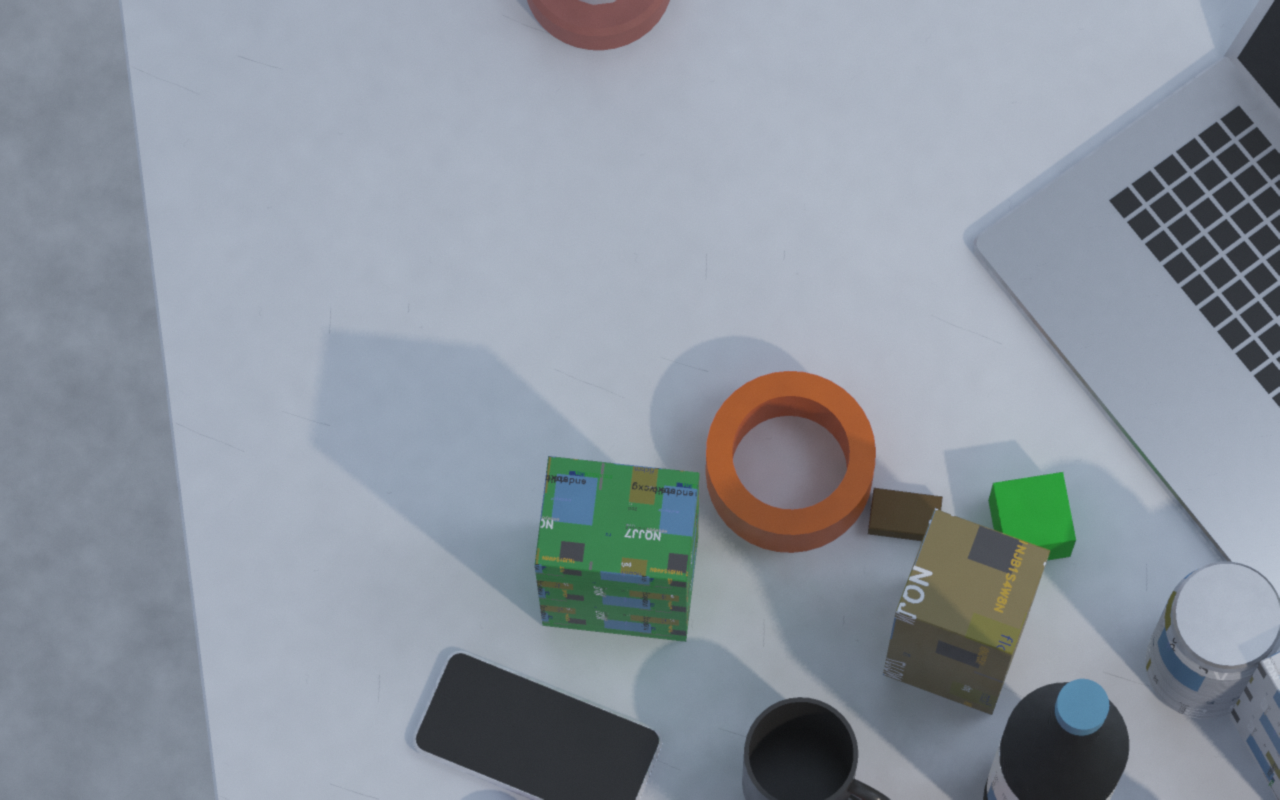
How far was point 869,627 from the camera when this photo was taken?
9.400ft

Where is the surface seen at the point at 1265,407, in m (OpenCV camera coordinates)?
(0.410, 0.005, 2.891)

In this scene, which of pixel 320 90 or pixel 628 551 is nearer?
pixel 628 551

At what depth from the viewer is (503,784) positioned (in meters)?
2.831

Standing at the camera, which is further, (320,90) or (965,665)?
(320,90)

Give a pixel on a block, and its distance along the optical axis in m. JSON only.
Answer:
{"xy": [901, 513], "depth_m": 2.868}

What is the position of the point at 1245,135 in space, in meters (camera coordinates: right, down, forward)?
(0.404, -0.176, 2.942)

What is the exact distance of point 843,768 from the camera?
2.836m

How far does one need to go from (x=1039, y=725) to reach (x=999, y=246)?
16.82 inches

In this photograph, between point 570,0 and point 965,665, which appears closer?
point 965,665

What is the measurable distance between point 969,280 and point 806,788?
1.183ft

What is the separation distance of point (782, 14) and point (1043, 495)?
38.8cm

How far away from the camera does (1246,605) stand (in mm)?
2721

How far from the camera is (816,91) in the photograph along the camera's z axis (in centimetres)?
296.7

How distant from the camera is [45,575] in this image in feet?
12.559

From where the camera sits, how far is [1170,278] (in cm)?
291.6

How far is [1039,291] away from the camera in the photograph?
291.4 centimetres

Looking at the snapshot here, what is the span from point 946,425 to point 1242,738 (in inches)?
11.07
